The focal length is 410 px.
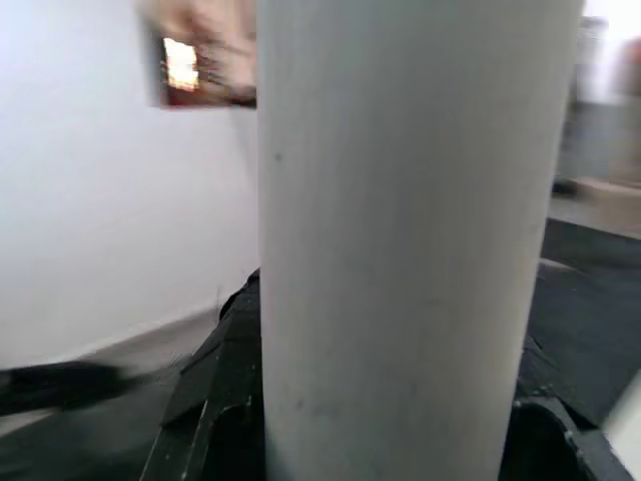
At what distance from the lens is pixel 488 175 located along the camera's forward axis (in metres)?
0.050

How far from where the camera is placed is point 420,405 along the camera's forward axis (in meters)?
0.053

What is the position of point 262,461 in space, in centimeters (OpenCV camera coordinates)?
(-0.9, 3.4, 6.1)

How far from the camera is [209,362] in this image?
0.065m

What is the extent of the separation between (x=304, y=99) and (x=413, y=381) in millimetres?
38

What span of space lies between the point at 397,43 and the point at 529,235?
3.1cm

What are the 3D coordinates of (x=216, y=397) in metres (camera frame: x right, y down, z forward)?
(-0.015, 0.023, 0.059)

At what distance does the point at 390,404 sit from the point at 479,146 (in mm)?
34

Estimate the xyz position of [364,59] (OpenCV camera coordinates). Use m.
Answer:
(0.005, -0.020, 0.047)

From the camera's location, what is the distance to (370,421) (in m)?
0.053

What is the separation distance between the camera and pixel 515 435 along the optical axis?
0.061m

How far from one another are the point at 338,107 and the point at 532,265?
3.4 cm

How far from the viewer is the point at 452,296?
5.2 centimetres

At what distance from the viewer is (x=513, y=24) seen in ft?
0.152

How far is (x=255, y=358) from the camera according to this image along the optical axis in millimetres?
64

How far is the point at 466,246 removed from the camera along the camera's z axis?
5.1 cm

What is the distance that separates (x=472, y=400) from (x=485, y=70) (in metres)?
0.042
